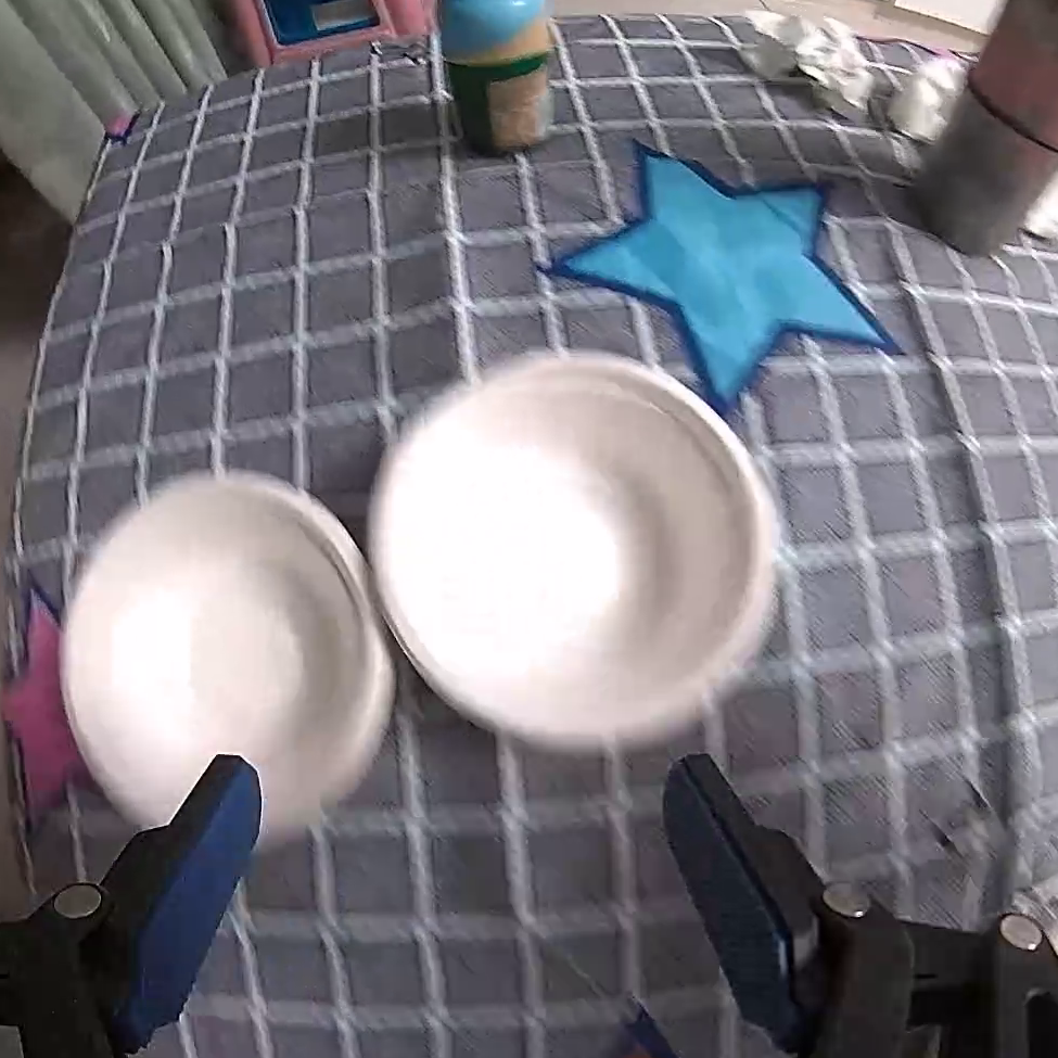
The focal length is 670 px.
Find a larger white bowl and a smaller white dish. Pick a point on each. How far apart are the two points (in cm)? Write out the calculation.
Larger white bowl: at (575, 548), depth ≈ 26.9 cm
Smaller white dish: at (228, 657), depth ≈ 27.0 cm
Gap in the image plane ≈ 15.2 cm
Depth gap = 27.0 - 26.9 = 0.1 cm
Distance = √(gap in the image plane² + depth gap²) = √(15.2² + 0.1²) = 15.2 cm
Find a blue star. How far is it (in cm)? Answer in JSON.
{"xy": [738, 277], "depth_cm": 28.2}
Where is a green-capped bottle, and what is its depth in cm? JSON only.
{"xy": [499, 49], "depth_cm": 24.4}
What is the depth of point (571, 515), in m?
0.270
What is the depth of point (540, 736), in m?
0.229
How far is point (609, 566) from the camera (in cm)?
26.6
